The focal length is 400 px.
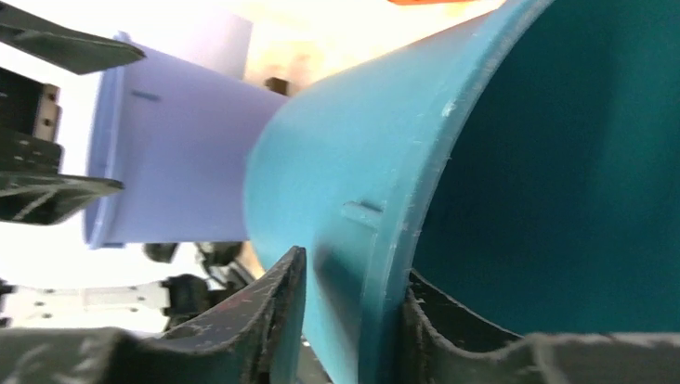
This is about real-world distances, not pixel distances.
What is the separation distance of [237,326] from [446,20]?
431mm

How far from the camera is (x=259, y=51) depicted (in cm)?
82.0

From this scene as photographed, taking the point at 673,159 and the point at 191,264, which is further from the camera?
the point at 191,264

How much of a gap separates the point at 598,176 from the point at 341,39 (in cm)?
47.0

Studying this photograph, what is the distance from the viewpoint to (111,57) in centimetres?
27.7

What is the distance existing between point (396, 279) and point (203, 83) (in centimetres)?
40.8

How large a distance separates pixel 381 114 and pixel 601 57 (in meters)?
0.111

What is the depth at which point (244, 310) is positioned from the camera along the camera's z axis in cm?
8.5

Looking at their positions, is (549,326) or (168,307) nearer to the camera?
(549,326)

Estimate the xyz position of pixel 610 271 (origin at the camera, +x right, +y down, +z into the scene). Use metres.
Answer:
(0.129, 0.038, 0.185)

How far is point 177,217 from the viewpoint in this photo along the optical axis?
0.441m

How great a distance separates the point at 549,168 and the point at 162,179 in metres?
0.350

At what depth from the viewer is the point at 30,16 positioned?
0.257 metres

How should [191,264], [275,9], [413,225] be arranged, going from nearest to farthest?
[413,225]
[275,9]
[191,264]

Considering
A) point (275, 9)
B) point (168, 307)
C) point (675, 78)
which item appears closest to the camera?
point (675, 78)

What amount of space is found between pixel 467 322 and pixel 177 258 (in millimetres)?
833

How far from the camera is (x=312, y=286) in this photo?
139mm

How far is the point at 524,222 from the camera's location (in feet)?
0.696

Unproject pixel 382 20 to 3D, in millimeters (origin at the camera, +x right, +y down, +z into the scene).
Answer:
(55, -220, 517)

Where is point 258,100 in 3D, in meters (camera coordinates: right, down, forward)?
(-0.096, -0.109, 0.484)

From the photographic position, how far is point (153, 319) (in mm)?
598

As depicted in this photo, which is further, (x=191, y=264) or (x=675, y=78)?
(x=191, y=264)

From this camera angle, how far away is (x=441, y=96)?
8.9 cm
